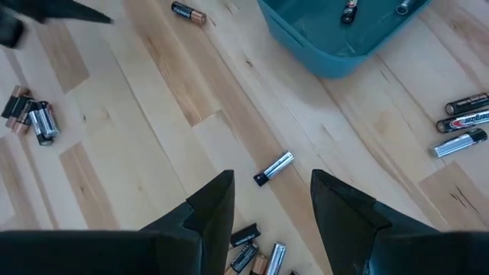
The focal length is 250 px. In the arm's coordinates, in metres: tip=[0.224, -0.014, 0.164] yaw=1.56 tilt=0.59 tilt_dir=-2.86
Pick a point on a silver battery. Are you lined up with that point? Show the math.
Silver battery: pixel (277, 256)
Spot straight below the gripper: (286, 187)
Gap right in the picture ≈ -0.010 m
Gap up in the picture ≈ -0.071 m
Picture right, in the arm's axes = (cos(yaw), sin(yaw)) = (cos(1.56), sin(1.56)) = (0.011, 1.000)
Picture up, in the arm's axes = (-sin(yaw), cos(yaw)) = (-1.000, 0.011)
Move = gap right * picture right + gap up * picture up = -0.010 * (0.011, 1.000) + (-0.071) * (-1.000, 0.011) = (0.071, -0.011) m
Target = tip + move = (0.224, -0.014) + (0.071, -0.011) = (0.295, -0.025) m
Length of the move = sqrt(0.071^2 + (-0.011)^2) = 0.072 m
Lined up (within 0.02 m)? 0.072 >= 0.02, so no
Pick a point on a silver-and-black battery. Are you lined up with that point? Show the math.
Silver-and-black battery: pixel (283, 163)
Spot straight below the gripper: (286, 187)
Gap right in the picture ≈ -0.002 m
Gap up in the picture ≈ 0.026 m
Picture right, in the arm's axes = (cos(yaw), sin(yaw)) = (cos(1.56), sin(1.56)) = (0.011, 1.000)
Picture up, in the arm's axes = (-sin(yaw), cos(yaw)) = (-1.000, 0.011)
Move = gap right * picture right + gap up * picture up = -0.002 * (0.011, 1.000) + 0.026 * (-1.000, 0.011) = (-0.026, -0.002) m
Target = tip + move = (0.224, -0.014) + (-0.026, -0.002) = (0.198, -0.016) m
Length of the move = sqrt((-0.026)^2 + (-0.002)^2) = 0.026 m
Lined up (within 0.02 m)? 0.026 >= 0.02, so no
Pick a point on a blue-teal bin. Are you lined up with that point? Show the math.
Blue-teal bin: pixel (331, 45)
Spot straight below the gripper: (286, 187)
Gap right in the picture ≈ 0.058 m
Gap up in the picture ≈ 0.163 m
Picture right, in the arm's axes = (cos(yaw), sin(yaw)) = (cos(1.56), sin(1.56)) = (0.011, 1.000)
Picture up, in the arm's axes = (-sin(yaw), cos(yaw)) = (-1.000, 0.011)
Move = gap right * picture right + gap up * picture up = 0.058 * (0.011, 1.000) + 0.163 * (-1.000, 0.011) = (-0.162, 0.060) m
Target = tip + move = (0.224, -0.014) + (-0.162, 0.060) = (0.062, 0.046) m
Length of the move = sqrt((-0.162)^2 + 0.060^2) = 0.173 m
Lined up (within 0.02 m)? 0.173 >= 0.02, so no
